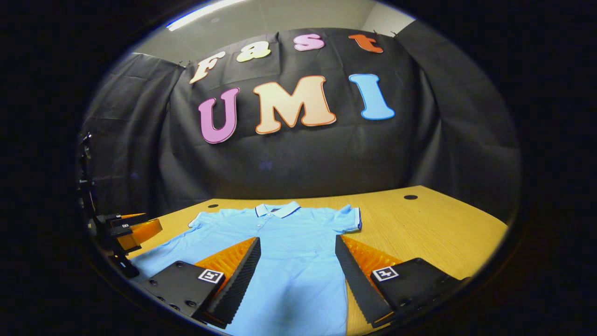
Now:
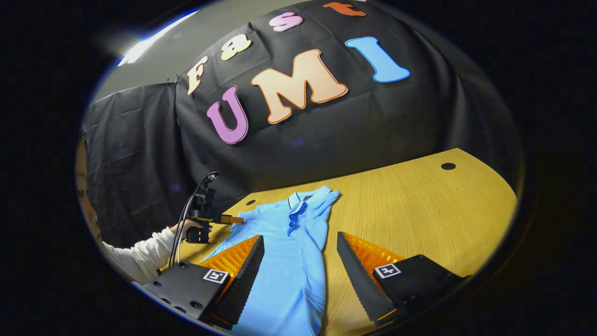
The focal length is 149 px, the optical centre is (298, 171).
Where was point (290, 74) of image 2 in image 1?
[291, 93]
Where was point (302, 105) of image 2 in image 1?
[292, 124]
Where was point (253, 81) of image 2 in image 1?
[255, 89]
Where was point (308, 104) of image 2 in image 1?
[298, 124]
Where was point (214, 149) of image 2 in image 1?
[192, 143]
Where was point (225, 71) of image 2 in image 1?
[234, 72]
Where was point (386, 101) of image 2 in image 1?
[366, 136]
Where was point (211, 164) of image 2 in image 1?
[183, 157]
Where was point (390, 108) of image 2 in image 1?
[368, 142]
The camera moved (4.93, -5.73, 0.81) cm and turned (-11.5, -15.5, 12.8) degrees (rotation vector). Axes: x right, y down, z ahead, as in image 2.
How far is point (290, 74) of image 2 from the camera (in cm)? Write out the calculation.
In image 1: (291, 93)
Lens distortion: too large to triangulate
Estimated depth ≈ 51.1 cm
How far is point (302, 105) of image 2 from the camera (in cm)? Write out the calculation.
In image 1: (292, 124)
Lens distortion: too large to triangulate
Estimated depth ≈ 56.0 cm
